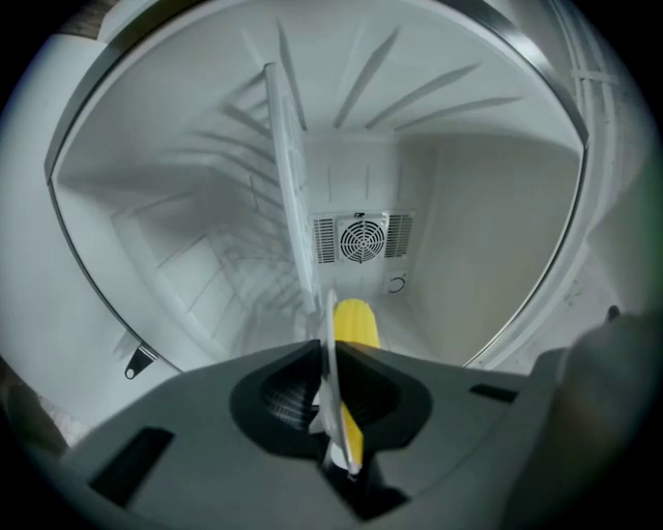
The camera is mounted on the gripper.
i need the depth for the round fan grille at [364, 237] Estimated at 10.2 in.
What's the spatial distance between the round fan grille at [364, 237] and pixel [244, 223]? Close to 8.0 in.
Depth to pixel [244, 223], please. About 9.5 in from the camera.
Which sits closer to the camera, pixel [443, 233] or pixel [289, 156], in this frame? pixel [289, 156]
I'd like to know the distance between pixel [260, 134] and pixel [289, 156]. About 6.9 in, straight-line.
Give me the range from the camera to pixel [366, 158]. Depth: 8.0 in.
